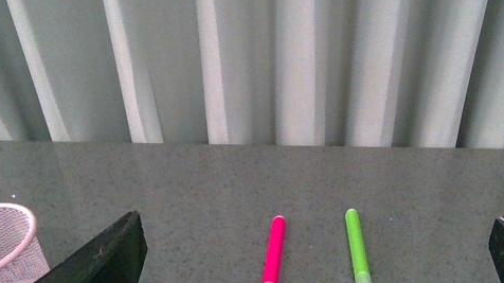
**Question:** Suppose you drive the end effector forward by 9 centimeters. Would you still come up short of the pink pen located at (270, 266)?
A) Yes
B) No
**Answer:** A

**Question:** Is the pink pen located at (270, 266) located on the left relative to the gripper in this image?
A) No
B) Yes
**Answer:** B

